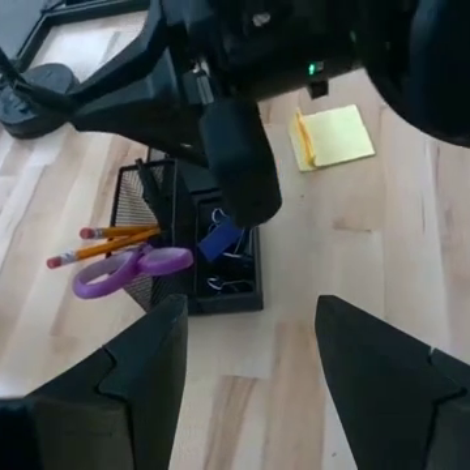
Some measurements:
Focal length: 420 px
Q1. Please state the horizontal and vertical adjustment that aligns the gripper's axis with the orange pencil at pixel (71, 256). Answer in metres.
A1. To center the orange pencil at pixel (71, 256) on the tool axis, the gripper moves 0.106m left and 0.051m down.

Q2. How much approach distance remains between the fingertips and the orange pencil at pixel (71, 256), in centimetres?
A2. Along the gripper's pointing direction, the orange pencil at pixel (71, 256) lies ahead of the fingertips by 16.3cm.

